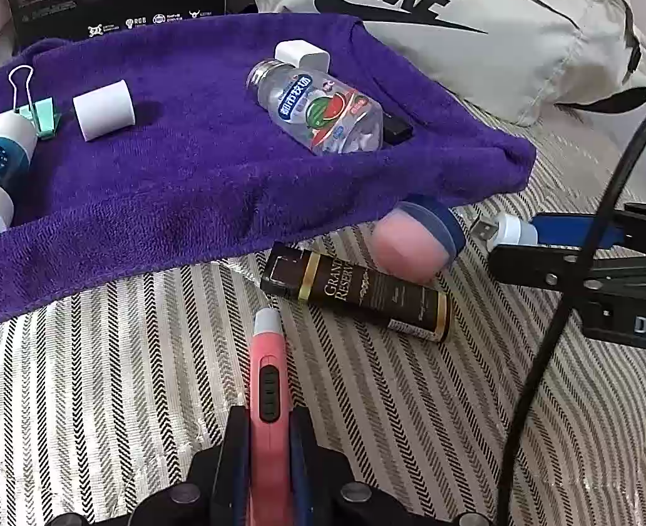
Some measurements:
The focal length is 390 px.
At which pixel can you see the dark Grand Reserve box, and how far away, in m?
x=358, y=290, 0.15 metres
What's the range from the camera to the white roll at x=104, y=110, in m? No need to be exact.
Roughly 0.17 metres.
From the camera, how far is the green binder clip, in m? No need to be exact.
Estimated at 0.18 metres.
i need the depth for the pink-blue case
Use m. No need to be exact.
Its depth is about 0.16 metres.
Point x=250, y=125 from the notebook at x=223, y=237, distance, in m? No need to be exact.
No notebook in view, so I can't say.
